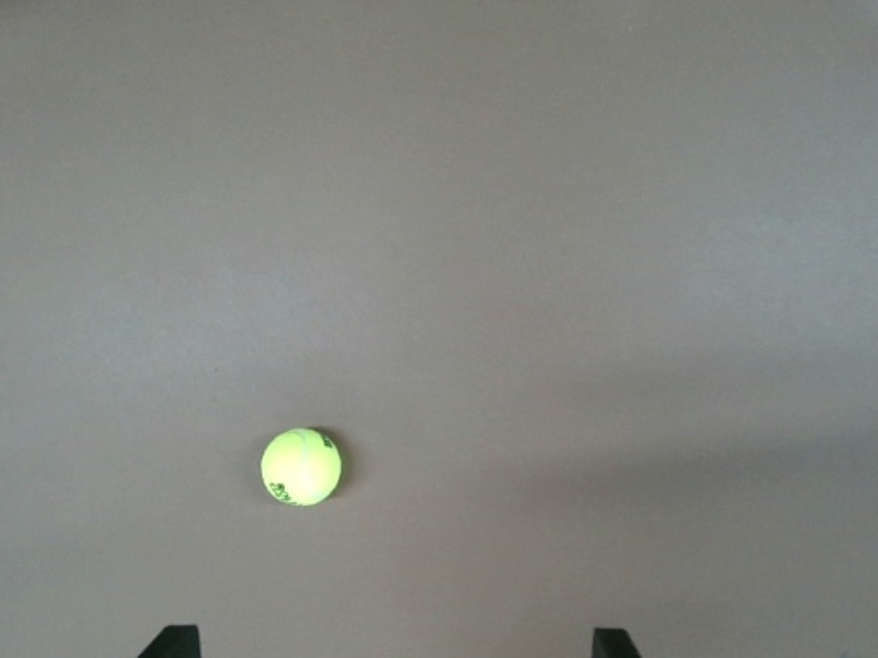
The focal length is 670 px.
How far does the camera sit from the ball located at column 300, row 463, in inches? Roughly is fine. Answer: 23 inches.
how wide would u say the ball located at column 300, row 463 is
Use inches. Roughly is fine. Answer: 3 inches.
